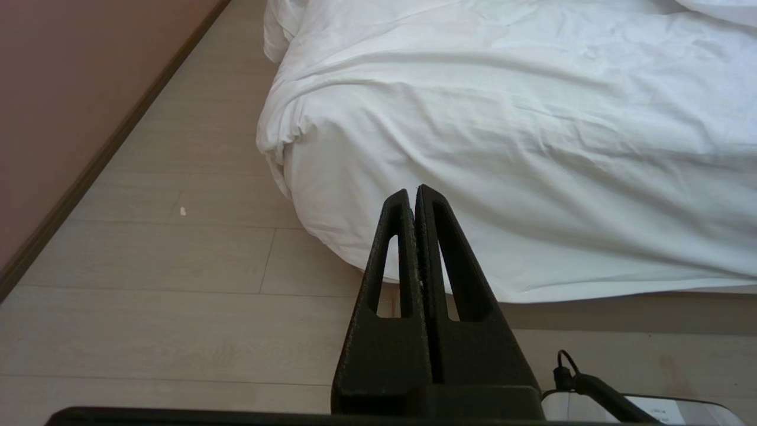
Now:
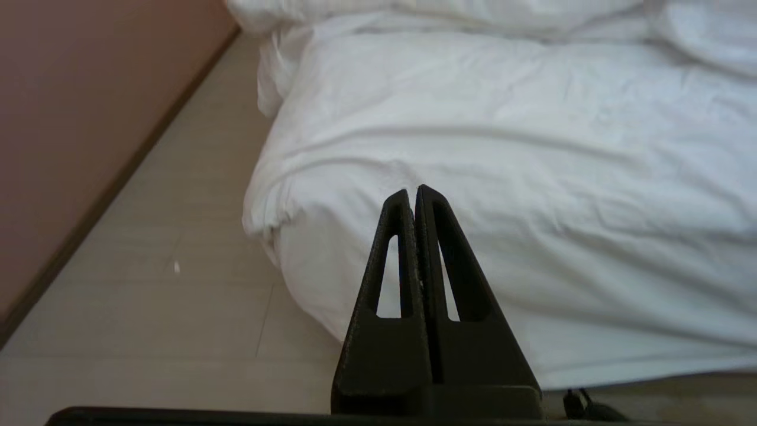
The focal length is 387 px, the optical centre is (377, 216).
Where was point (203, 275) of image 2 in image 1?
[208, 218]
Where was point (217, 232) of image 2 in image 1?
[221, 179]
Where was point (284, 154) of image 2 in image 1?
[297, 76]
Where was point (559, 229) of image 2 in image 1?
[543, 148]
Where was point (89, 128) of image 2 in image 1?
[93, 74]
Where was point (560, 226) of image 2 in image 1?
[545, 146]
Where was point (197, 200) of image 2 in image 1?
[201, 150]
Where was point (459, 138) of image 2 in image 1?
[458, 65]
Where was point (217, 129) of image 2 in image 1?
[219, 83]
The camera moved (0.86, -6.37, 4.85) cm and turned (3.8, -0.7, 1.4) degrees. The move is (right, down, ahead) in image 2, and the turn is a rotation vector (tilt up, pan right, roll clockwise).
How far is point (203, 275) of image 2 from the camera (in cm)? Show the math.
In image 1: (208, 218)
Lens distortion: small
Without the rotation = (208, 218) rotated by (-3.8, 0.7, -1.4) degrees = (214, 248)
Shift in y = 248 − 275 = -27 px
Pixels from centre = 248 − 216 = 32 px
Depth = (focal length × move down − pixels from centre × move ahead) ÷ shift = (387 × (-6.37) − 32 × 4.85) ÷ (-27) = (-2465.19 − 155.2) ÷ (-27) = -2620.39 ÷ (-27) = 97.1 cm
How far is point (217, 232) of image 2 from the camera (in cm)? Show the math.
In image 1: (221, 179)
Lens distortion: small
Without the rotation = (221, 179) rotated by (-3.8, 0.7, -1.4) degrees = (227, 209)
Shift in y = 209 − 232 = -23 px
Pixels from centre = 209 − 216 = -7 px
Depth = (focal length × move down − pixels from centre × move ahead) ÷ shift = (387 × (-6.37) − (-7) × 4.85) ÷ (-23) = (-2465.19 − (-33.95)) ÷ (-23) = -2431.24 ÷ (-23) = 105.7 cm
